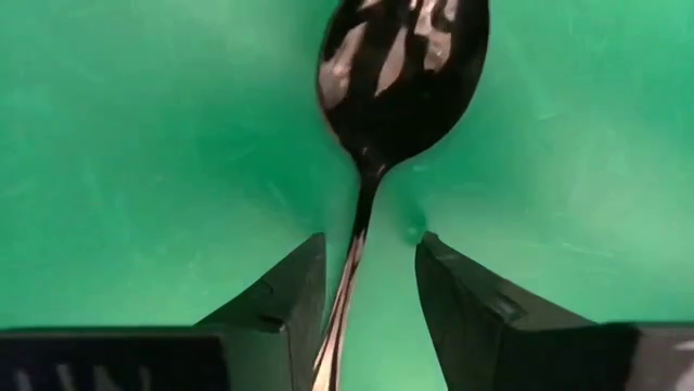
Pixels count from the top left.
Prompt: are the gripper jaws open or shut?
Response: they're open, with a gap between them.

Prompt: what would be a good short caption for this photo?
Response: dark shiny spoon between gripper jaws

Prompt: Estimate the straight-line distance from the gripper tips to the dark spoon at x=401, y=75.
Response: approx 53 millimeters

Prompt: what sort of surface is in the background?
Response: a smooth green surface

